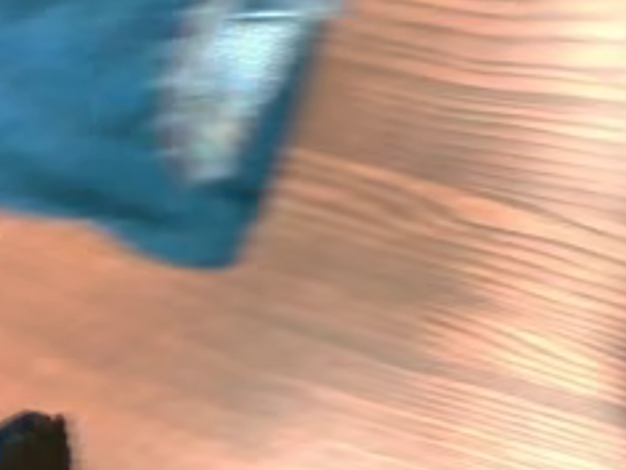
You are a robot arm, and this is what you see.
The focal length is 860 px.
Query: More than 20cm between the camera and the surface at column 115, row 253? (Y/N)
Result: Y
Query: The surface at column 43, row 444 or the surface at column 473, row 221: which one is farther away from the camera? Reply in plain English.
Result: The surface at column 473, row 221, by depth.
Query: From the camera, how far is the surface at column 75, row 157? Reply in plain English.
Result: Around 34.6cm.
